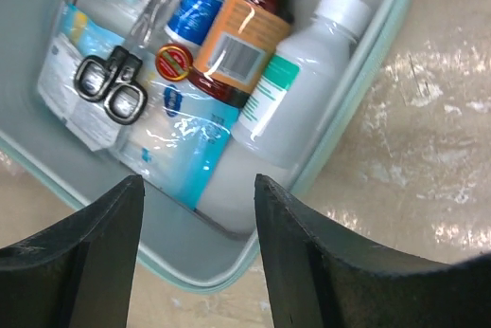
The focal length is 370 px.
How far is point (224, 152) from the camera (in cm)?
27.6
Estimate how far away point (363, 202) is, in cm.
23.7
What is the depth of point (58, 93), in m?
0.299
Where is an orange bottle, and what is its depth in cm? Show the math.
Position in the image: (254, 18)
Opposite edges: (227, 0), (285, 37)
Apparent size = √((285 − 227)² + (37 − 0)²) = 69 px
Physical size ≈ 4.0 cm
Depth = focal length × physical size ÷ apparent size = 370 × 4.0 ÷ 69 = 21.4 cm
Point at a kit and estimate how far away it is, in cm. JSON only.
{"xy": [196, 47], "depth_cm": 24.7}
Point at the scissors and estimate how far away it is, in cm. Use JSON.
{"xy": [101, 80], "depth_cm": 27.2}
